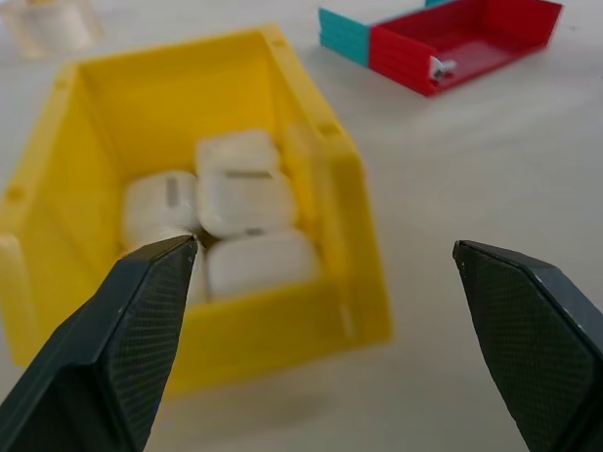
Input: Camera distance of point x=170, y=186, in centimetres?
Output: 20.7 centimetres
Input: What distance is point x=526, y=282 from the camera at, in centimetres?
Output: 7.1 centimetres
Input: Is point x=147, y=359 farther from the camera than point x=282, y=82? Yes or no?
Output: no
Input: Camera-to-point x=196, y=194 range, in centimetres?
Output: 20.5 centimetres
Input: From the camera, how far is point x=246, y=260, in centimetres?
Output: 17.6 centimetres
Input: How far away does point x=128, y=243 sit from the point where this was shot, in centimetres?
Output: 19.1 centimetres
